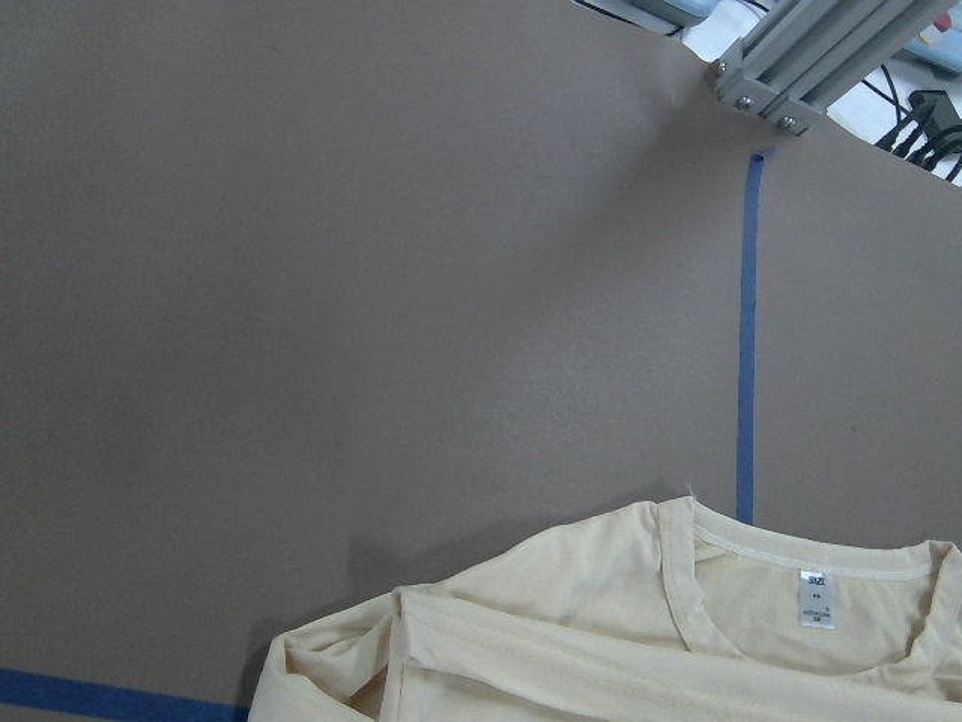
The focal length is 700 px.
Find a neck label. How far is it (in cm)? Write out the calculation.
Position in the image: (816, 590)
Edges: (817, 572), (817, 626)
Size in the image = 626 - 572 = 54 px
True size ≈ 2.6 cm
Distance = focal length × true size / size in the image = 700 × 2.6 / 54 = 33.7 cm
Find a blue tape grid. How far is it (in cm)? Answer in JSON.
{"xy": [753, 184], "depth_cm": 42.3}
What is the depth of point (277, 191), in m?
0.313
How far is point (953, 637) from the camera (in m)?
0.362
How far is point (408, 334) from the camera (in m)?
0.313
